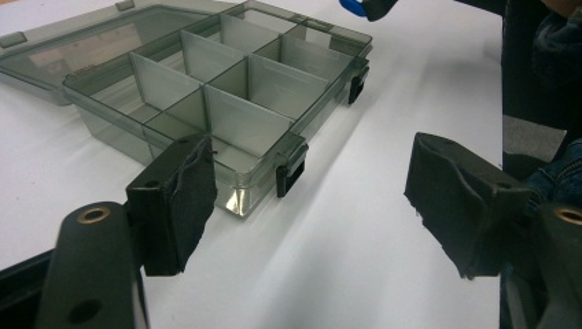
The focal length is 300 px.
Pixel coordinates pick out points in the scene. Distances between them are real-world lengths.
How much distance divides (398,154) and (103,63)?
0.207 metres

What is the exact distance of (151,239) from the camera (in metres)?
0.074

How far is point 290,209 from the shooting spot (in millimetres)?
174

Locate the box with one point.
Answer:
(227, 88)

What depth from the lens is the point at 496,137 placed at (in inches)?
9.76

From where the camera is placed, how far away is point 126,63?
197 mm

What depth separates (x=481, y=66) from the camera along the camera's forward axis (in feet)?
1.137

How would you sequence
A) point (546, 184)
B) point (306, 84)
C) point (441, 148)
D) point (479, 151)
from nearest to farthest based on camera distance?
point (441, 148) < point (306, 84) < point (479, 151) < point (546, 184)

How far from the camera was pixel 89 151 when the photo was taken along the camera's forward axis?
0.615ft

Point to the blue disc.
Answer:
(353, 6)

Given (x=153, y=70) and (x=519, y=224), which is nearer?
(x=519, y=224)

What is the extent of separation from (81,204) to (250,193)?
0.097 m

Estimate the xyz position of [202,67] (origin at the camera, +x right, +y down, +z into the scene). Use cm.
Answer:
(-7.0, -7.7, 23.8)

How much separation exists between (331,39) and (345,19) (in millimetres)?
157

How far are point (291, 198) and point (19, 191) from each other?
5.93 inches

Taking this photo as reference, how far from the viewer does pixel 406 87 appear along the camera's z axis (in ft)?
0.959

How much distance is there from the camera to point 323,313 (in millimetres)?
135

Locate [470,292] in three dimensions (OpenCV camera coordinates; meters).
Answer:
(0.092, 0.066, 0.150)

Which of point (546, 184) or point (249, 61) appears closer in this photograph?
point (249, 61)
